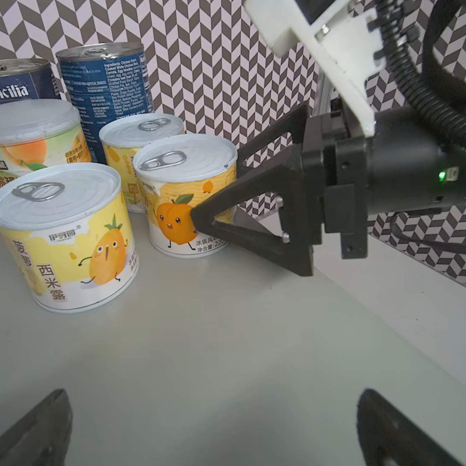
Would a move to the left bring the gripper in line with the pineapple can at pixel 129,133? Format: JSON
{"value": true}
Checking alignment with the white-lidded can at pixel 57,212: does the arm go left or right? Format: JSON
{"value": "left"}
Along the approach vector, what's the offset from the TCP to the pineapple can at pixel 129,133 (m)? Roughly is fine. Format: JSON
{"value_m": 0.20}
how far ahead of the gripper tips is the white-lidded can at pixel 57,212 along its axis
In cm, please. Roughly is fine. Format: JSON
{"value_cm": 9}
